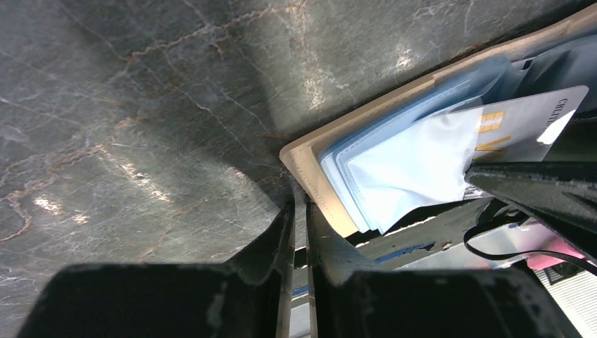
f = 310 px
The surface at <56, 168> or the surface at <443, 144>, farther from camera?
the surface at <443, 144>
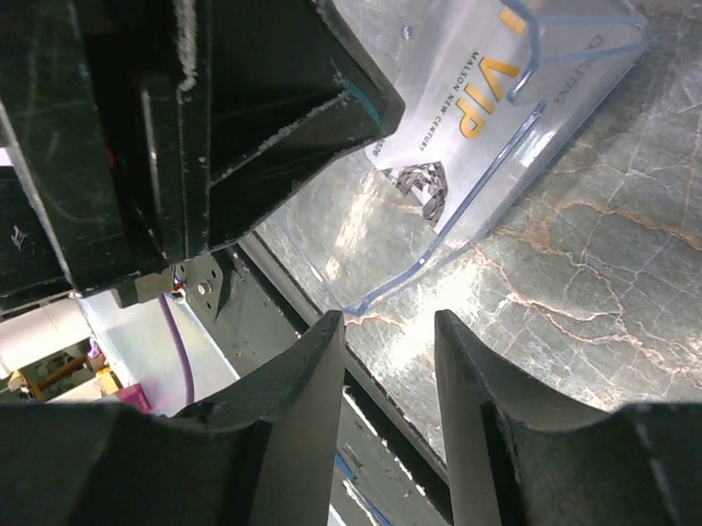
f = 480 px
The surface at <535, 252> or the surface at <196, 184>, farther from camera?
the surface at <535, 252>
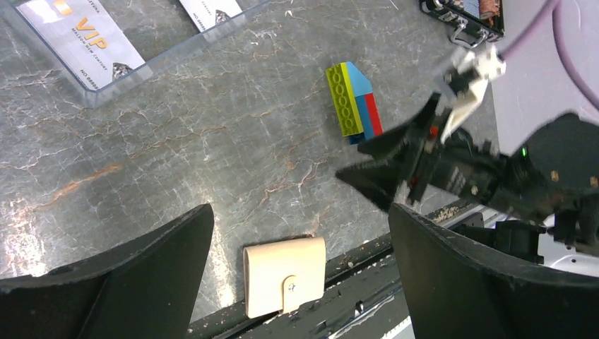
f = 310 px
The surface at <35, 150> or the surface at <251, 85>, farther from camera?
the surface at <251, 85>
